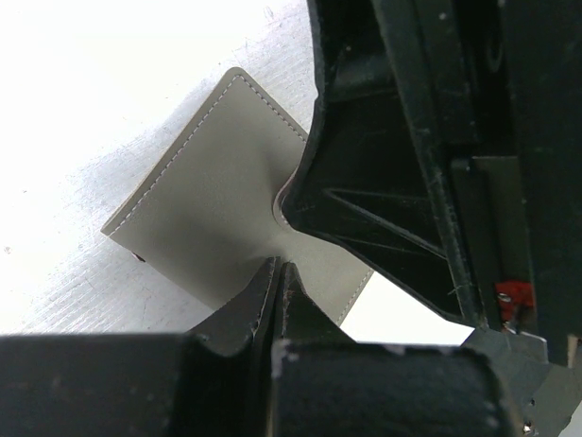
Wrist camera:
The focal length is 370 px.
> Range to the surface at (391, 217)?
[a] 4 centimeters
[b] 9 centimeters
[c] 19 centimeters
[b] 9 centimeters
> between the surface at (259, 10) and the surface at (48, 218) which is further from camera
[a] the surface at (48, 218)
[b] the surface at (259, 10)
[b] the surface at (259, 10)
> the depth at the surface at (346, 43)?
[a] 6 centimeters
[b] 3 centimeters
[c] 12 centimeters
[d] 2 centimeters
[a] 6 centimeters
